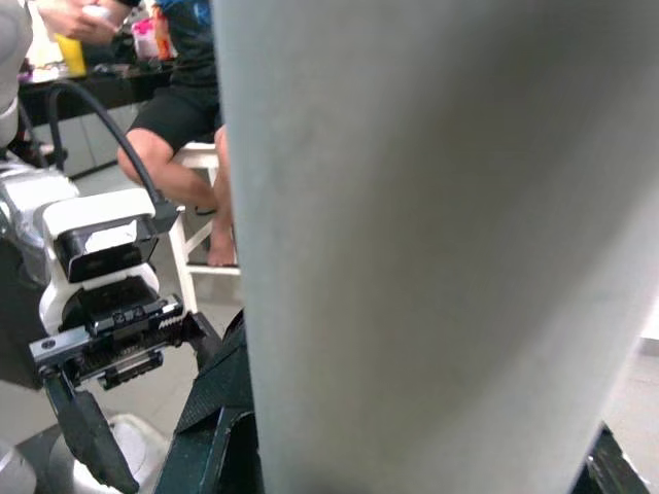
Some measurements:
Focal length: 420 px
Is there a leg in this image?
Yes

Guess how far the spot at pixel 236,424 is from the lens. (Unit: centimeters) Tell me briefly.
About 6.2 centimetres from the camera.

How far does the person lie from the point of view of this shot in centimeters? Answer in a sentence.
I'd estimate 95.3 centimetres.

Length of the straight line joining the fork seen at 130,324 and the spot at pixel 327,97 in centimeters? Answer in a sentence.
No fork in view, so I can't say.

